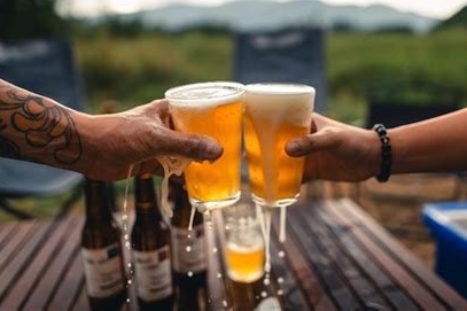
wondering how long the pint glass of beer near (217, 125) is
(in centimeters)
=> 14 centimeters
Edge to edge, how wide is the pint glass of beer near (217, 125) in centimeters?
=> 7 centimeters
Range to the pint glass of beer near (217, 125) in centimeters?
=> 69 centimeters
